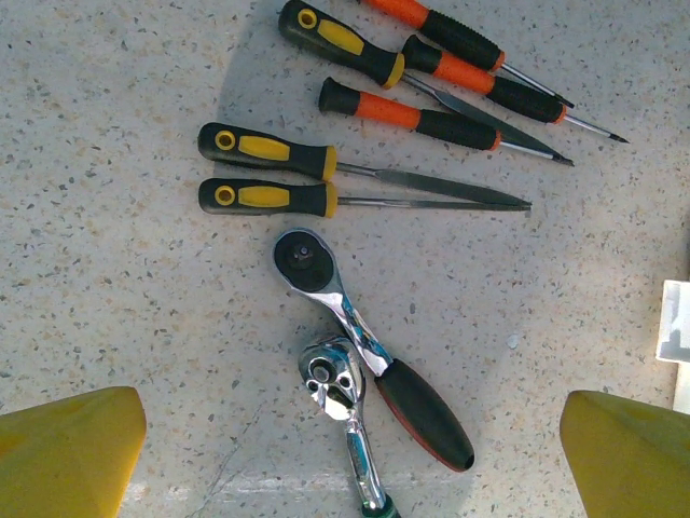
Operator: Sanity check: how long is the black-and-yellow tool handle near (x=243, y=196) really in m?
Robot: 0.061 m.
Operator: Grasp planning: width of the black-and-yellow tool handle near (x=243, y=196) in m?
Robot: 0.014 m.
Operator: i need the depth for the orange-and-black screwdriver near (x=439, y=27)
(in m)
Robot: 0.204 m.
